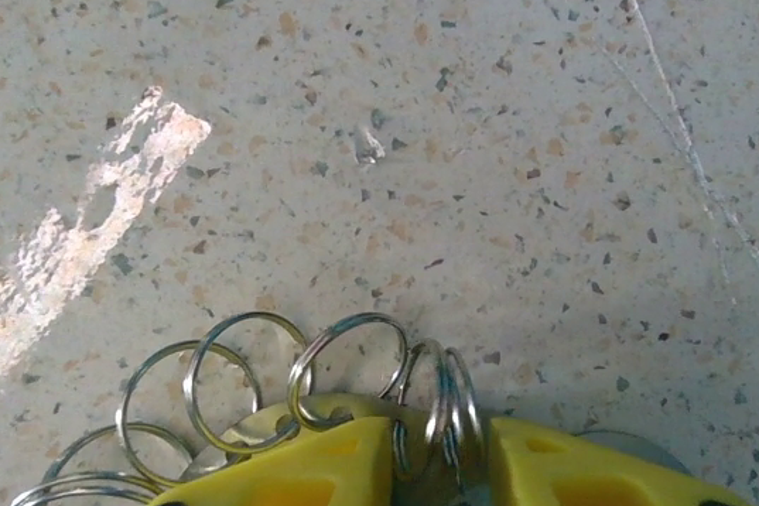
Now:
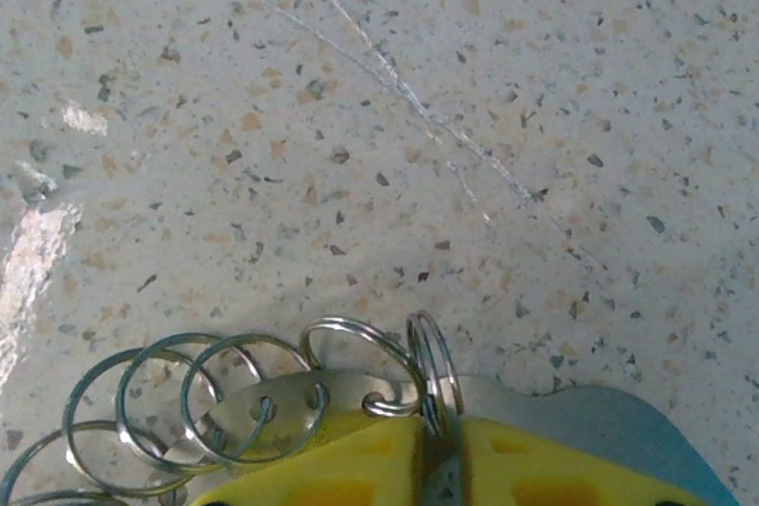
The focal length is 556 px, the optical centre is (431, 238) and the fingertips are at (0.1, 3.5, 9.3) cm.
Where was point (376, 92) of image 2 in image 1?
[669, 153]
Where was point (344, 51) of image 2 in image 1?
[650, 106]
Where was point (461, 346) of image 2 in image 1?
[679, 412]
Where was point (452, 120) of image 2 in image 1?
[728, 201]
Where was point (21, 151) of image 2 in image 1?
[364, 115]
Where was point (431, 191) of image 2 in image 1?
[692, 261]
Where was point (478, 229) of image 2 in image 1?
[723, 309]
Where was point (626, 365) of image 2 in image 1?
out of view
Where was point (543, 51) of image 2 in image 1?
out of view
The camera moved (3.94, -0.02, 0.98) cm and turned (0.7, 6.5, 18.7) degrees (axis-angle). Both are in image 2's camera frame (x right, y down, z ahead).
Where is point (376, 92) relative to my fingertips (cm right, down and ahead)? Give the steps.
In image 1: (669, 153)
Lens distortion: small
With the camera's turn undone = (669, 153) rotated by (-0.7, -6.5, -18.7) degrees = (562, 104)
Parallax in x = 562 − 376 = 186 px
Pixels from centre = 562 − 431 = 131 px
Depth = (focal length × move right − pixels from centre × move ahead) / parallax = (556 × 3.94 − 131 × 0.98) / 186 = (2190.64 − 128.38) / 186 = 2062.26 / 186 = 11.1 cm
Right of the camera = (x − centre x) × depth / focal length = (376 − 431) × 11.1 / 556 = -1.1 cm
Down from the camera = (y − centre y) × depth / focal length = (92 − 238) × 11.1 / 556 = -2.9 cm
Offset = (right, down, depth) − fingertips = (-1.1, -2.9, 11.1) − (0.1, 3.5, 9.3) = (-1.2, -6.4, 1.8) cm
Between the fingers? no
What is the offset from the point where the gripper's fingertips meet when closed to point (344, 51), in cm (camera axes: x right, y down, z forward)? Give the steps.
In image 1: (650, 106)
Lens distortion: small
With the camera's turn undone = (650, 106) rotated by (-0.7, -6.5, -18.7) degrees = (530, 66)
Parallax in x = 530 − 344 = 186 px
Pixels from centre = 530 − 431 = 99 px
Depth = (focal length × move right − pixels from centre × move ahead) / parallax = (556 × 3.94 − 99 × 0.98) / 186 = (2190.64 − 97.02) / 186 = 2093.62 / 186 = 11.3 cm
Right of the camera = (x − centre x) × depth / focal length = (344 − 431) × 11.3 / 556 = -1.8 cm
Down from the camera = (y − centre y) × depth / focal length = (51 − 238) × 11.3 / 556 = -3.8 cm
Offset = (right, down, depth) − fingertips = (-1.8, -3.8, 11.3) − (0.1, 3.5, 9.3) = (-1.9, -7.3, 2.0) cm
Between the fingers? no
